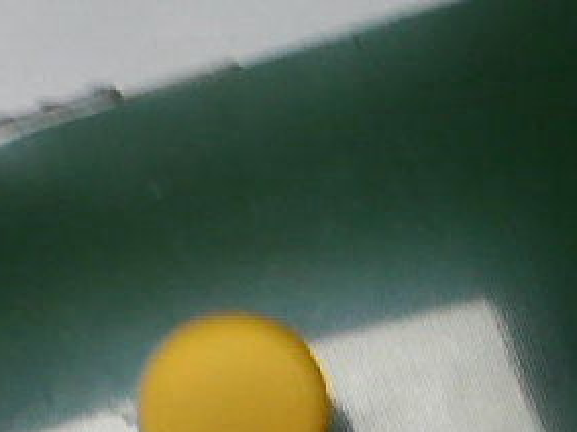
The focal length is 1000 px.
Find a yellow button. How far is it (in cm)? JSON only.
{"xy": [235, 408], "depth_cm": 19.2}
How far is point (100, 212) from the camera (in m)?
0.275
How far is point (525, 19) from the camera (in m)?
0.274
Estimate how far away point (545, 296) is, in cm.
26.9
